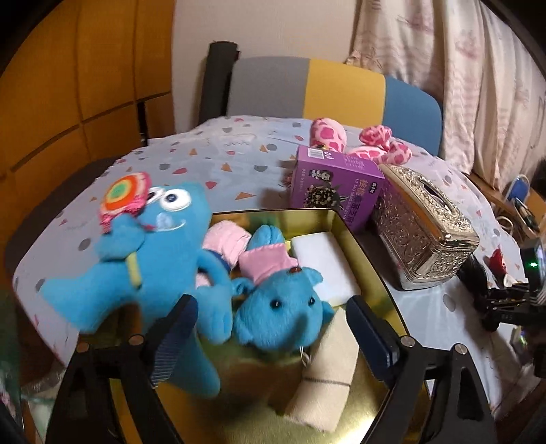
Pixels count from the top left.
> The gold tin located at [376, 295] — depth? Report lengths in cm.
18
> Assess if the spot at [289, 360] is at a larger distance from the camera than the spot at [157, 274]. (Y/N)
Y.
> Estimate the camera's range to the blue elephant located at [280, 307]. Report lengths in cm.
15
> Looking at this photo, what's the depth of the spot at [298, 311]? Report lengths in cm.
15
> what depth is the spot at [263, 102] at
Report lengths in cm.
83
